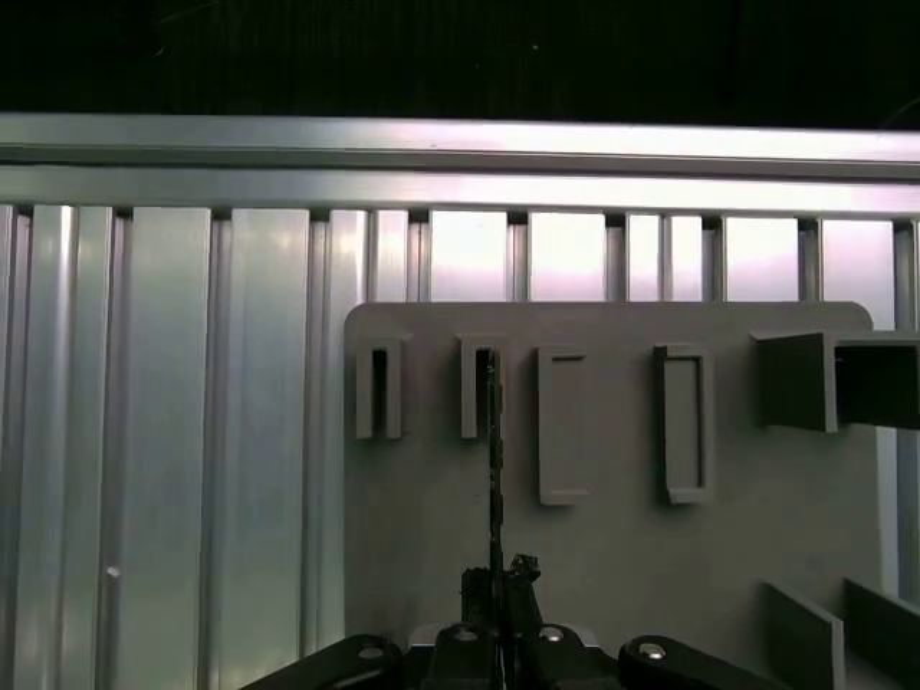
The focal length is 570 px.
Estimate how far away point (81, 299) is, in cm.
22.2
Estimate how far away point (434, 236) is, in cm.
22.6
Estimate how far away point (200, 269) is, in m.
0.223
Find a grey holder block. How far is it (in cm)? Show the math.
Location: (684, 388)
Opposite edges: (683, 345), (688, 501)
Apparent span = sqrt((688 - 683)**2 + (501 - 345)**2) = 156 px
Physical span ~ 5.7 cm
Distance from the camera = focal length * physical span / apparent span = 570 * 5.7 / 156 = 20.8 cm
